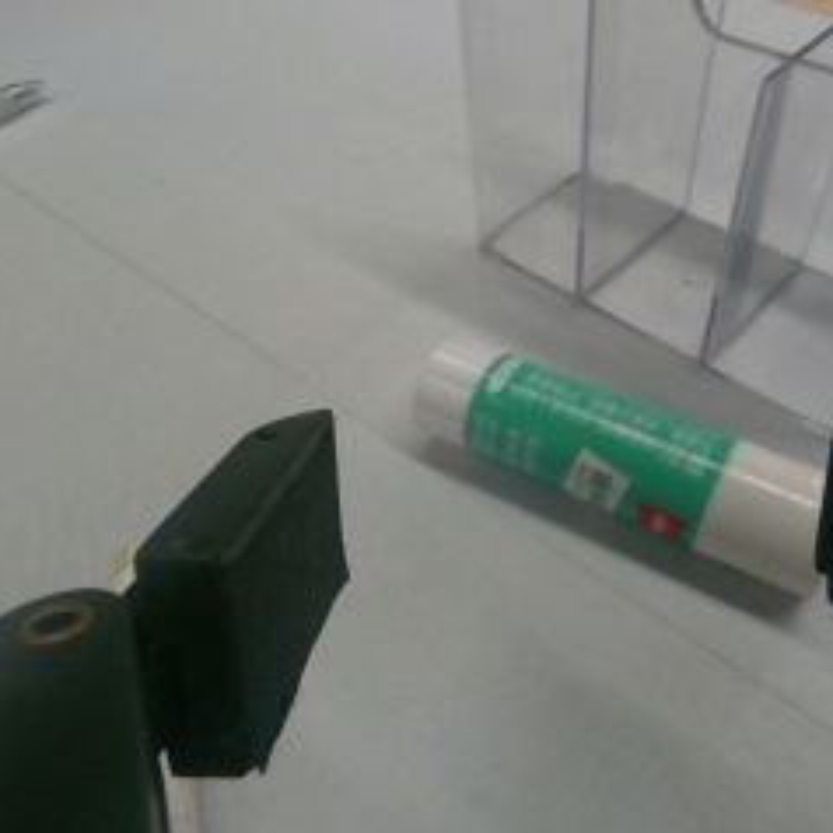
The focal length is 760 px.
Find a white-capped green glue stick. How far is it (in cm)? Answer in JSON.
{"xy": [719, 495], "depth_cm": 15.4}
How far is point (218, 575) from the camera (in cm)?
6.6
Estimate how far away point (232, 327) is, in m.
0.22
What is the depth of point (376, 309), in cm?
22.5
